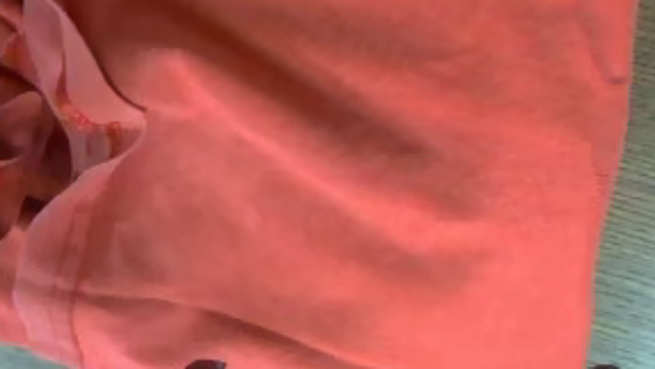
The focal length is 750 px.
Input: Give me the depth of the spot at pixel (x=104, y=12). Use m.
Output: 0.217 meters.
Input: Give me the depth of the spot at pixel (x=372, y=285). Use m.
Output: 0.215 meters.
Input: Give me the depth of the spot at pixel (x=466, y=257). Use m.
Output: 0.204 meters.
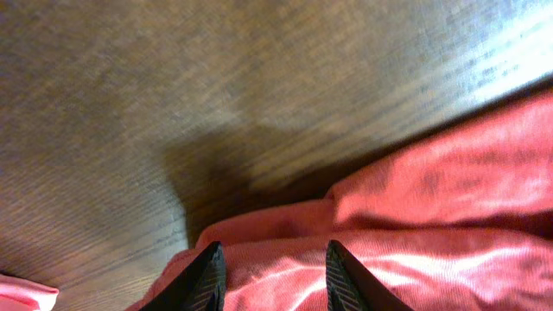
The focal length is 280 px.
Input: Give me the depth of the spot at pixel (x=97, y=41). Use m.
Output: 0.089 meters.
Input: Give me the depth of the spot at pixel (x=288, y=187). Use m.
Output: 0.121 meters.
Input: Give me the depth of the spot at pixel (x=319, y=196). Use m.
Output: 0.123 meters.
